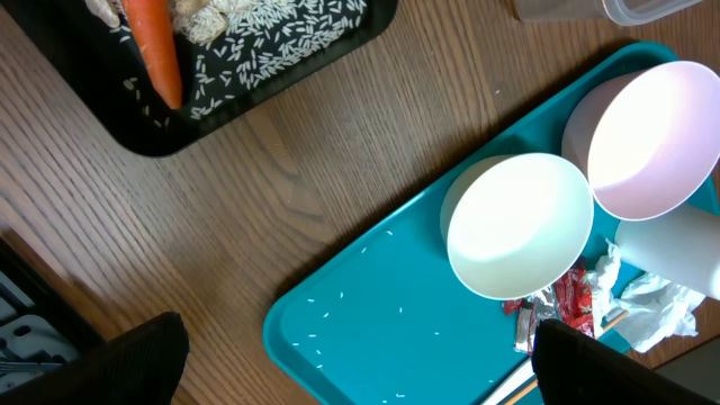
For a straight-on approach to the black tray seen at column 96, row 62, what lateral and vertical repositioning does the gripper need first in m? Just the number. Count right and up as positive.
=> [-0.162, +0.052]
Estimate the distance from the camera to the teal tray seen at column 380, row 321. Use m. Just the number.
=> 0.332
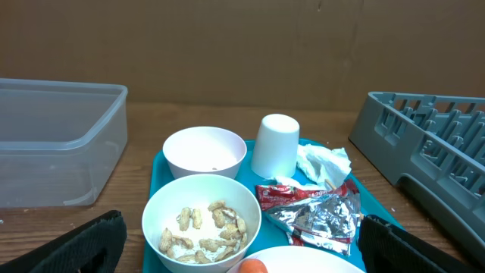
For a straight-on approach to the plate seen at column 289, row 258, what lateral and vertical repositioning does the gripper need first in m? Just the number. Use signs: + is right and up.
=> [+0.047, -0.144]
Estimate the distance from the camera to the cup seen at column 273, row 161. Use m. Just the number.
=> 0.361
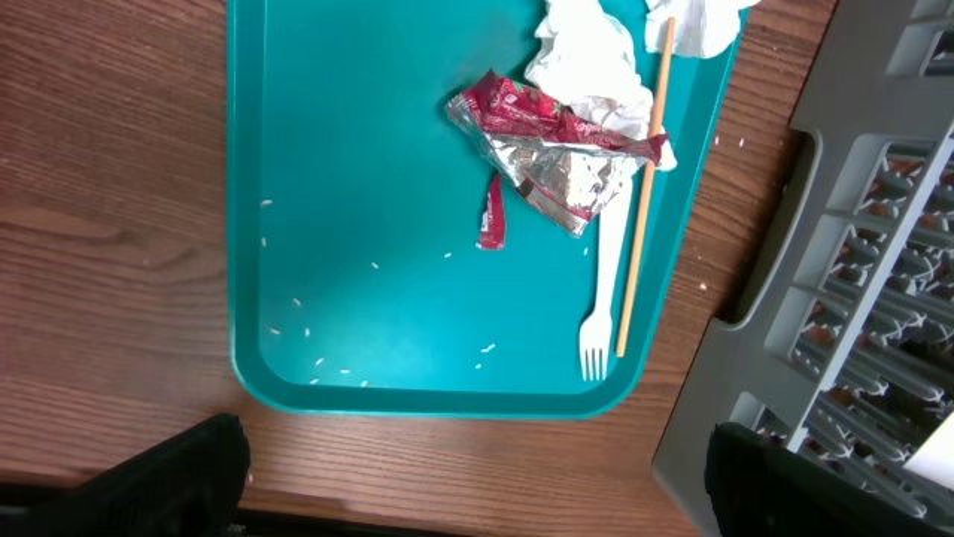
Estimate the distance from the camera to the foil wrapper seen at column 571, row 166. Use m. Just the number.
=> 0.305
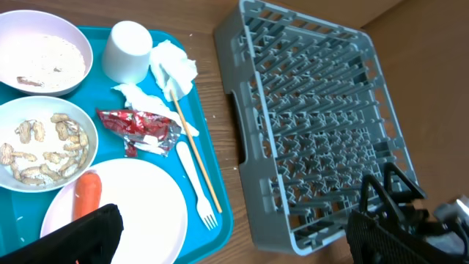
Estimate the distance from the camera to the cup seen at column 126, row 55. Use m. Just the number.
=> 0.340
